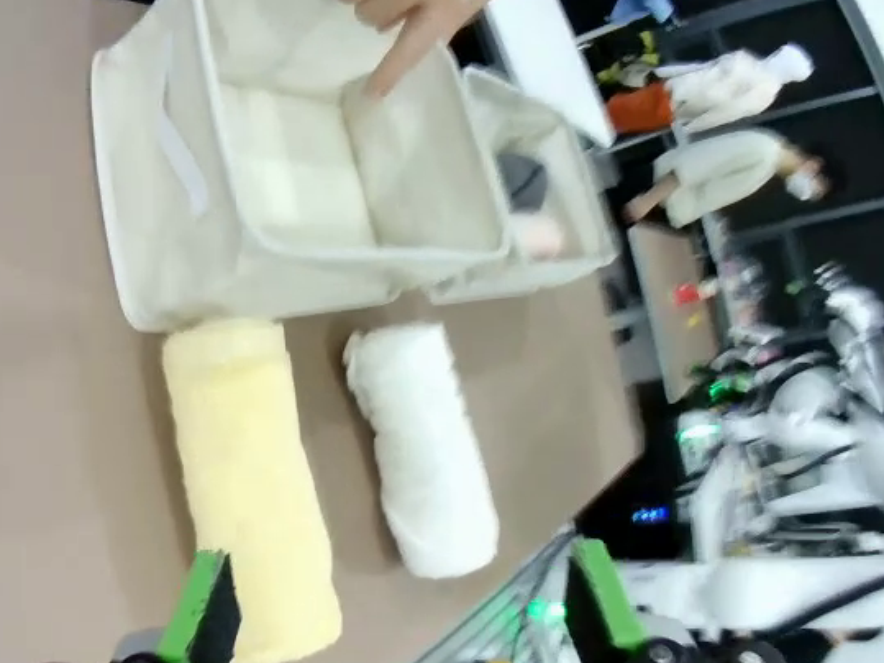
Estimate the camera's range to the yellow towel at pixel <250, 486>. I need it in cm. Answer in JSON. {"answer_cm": 33.0}
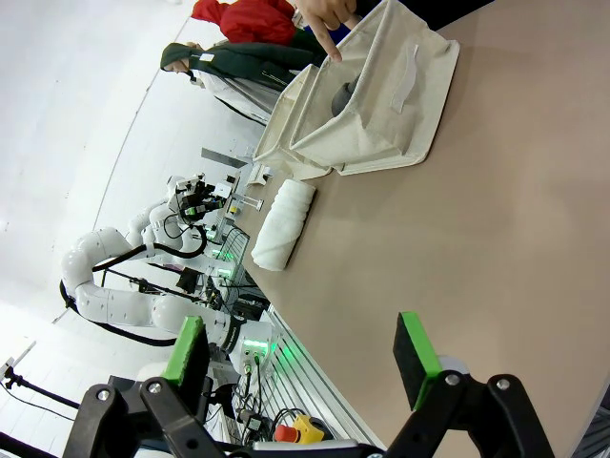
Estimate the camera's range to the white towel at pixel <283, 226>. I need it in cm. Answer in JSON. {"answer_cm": 74.7}
